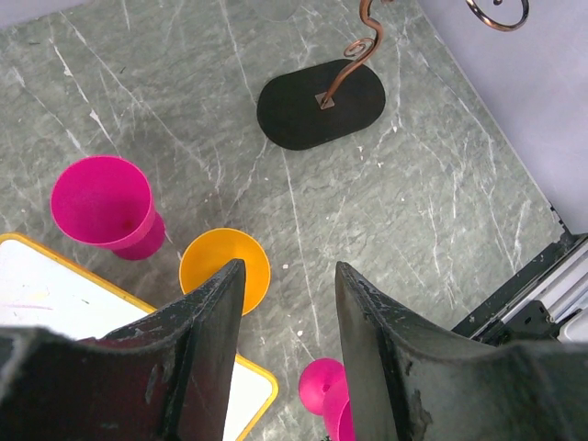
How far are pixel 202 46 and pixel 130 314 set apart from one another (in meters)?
0.417

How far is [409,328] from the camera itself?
81 millimetres

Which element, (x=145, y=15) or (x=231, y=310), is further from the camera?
(x=145, y=15)

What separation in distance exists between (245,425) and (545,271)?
0.572 m

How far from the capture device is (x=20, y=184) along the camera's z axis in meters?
0.452

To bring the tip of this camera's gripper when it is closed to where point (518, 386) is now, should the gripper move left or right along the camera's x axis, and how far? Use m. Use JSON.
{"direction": "right", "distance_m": 0.021}

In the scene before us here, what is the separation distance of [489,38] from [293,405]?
2.261 feet

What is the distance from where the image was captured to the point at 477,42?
25.81 inches

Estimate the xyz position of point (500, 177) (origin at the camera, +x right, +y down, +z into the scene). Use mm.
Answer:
(372, -81, 641)

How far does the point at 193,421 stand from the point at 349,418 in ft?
1.266

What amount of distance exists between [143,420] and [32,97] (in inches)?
22.15

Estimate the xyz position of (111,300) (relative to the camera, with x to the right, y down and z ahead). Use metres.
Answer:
(-0.168, 0.072, 0.332)

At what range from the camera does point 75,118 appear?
48.4 centimetres

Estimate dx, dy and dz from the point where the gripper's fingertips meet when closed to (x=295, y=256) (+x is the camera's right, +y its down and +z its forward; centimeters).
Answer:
(0.2, 3.0, 37.1)

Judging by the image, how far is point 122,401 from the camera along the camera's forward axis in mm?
53

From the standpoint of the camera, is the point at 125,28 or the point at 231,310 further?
the point at 125,28

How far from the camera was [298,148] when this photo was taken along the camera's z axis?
54.7cm

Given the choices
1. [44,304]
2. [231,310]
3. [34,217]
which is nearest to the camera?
[231,310]

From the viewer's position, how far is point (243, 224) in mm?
511

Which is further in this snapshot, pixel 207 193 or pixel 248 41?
pixel 248 41

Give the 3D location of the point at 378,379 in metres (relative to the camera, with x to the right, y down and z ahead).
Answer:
(0.018, 0.033, 0.075)

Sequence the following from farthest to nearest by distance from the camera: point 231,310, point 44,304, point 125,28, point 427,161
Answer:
1. point 427,161
2. point 125,28
3. point 44,304
4. point 231,310

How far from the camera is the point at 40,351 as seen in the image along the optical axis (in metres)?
0.037

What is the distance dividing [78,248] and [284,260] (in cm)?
26.8

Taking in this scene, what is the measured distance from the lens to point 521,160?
66.5 centimetres

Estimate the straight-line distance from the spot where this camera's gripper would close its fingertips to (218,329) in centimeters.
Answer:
5.3

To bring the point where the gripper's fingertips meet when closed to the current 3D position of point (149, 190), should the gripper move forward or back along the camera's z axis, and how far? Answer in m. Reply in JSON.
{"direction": "forward", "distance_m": 0.183}
